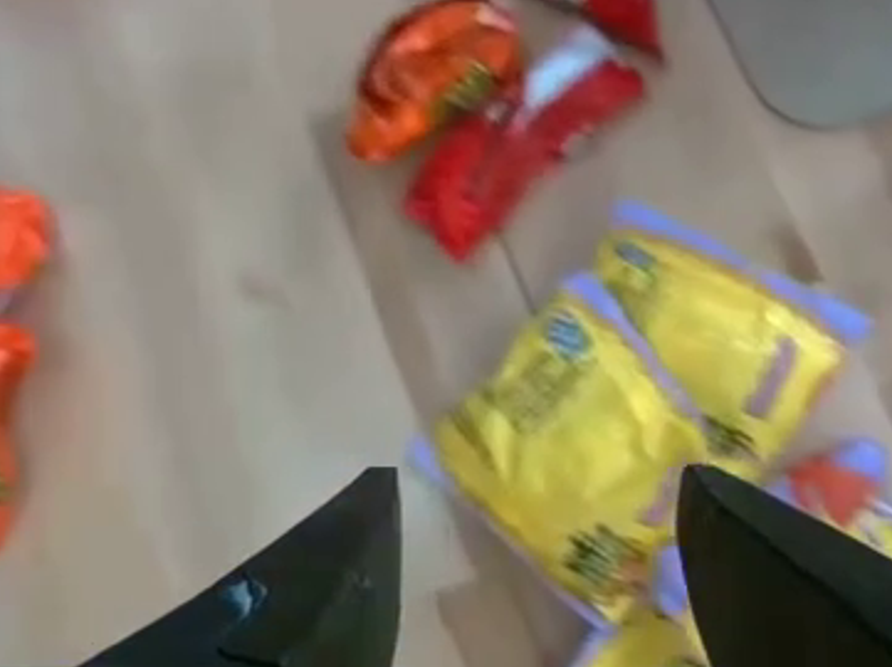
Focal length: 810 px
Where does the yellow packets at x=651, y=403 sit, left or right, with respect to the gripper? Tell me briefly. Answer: Right.
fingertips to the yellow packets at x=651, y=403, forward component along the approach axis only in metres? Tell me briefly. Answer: 0.107 m in the pointing direction.
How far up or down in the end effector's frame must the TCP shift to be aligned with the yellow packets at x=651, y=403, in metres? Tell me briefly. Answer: Move the gripper 0.029 m down.
